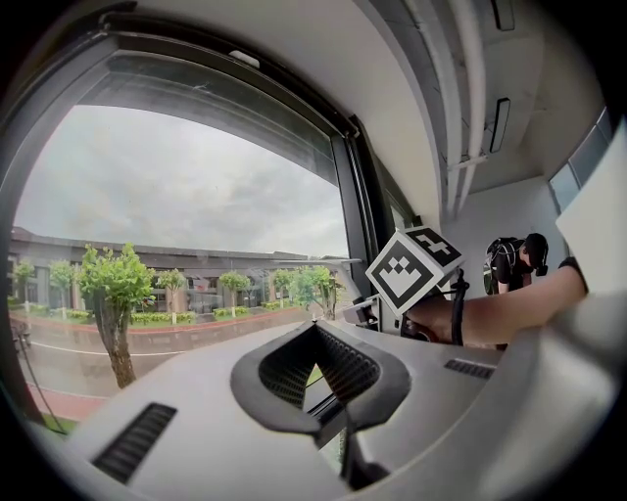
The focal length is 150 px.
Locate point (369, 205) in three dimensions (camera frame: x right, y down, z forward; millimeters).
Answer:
(162, -125, 399)

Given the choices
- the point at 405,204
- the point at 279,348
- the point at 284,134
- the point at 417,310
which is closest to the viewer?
the point at 279,348

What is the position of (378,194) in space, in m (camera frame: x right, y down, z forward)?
(0.197, -0.167, 0.409)

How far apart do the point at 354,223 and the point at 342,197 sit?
0.100 m

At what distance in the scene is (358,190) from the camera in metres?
0.421

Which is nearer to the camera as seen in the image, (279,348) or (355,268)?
(279,348)

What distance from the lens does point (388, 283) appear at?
0.475 feet

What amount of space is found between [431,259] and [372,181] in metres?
0.392

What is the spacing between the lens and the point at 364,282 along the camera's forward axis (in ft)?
1.268

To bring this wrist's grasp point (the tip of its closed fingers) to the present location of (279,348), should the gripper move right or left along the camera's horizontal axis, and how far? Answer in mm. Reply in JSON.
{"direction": "left", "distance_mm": 26}

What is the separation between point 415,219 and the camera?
1.694 metres

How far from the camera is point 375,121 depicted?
0.505 m

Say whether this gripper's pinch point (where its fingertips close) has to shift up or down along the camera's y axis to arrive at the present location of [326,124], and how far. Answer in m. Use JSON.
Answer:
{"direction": "up", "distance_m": 0.502}

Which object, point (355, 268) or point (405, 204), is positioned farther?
point (405, 204)

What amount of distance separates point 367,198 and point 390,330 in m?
0.361

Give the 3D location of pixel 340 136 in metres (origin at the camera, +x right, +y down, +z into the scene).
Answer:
(0.101, -0.421, 0.467)

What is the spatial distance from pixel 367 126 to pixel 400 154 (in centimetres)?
29.9

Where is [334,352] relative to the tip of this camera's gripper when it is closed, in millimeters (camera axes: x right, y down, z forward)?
(5, 10, -30)

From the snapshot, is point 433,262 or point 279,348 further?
point 433,262

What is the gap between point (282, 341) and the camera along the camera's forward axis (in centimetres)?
7.6

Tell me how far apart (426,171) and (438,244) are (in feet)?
3.642

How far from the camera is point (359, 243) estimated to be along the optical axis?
0.407 m

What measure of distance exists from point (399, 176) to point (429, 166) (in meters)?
0.224

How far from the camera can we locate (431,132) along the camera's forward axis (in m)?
0.503

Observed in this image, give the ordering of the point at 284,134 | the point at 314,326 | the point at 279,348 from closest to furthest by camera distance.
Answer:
1. the point at 279,348
2. the point at 314,326
3. the point at 284,134

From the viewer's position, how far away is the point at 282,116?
1.154 feet

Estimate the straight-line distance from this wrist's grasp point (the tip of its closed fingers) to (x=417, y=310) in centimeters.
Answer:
11.3
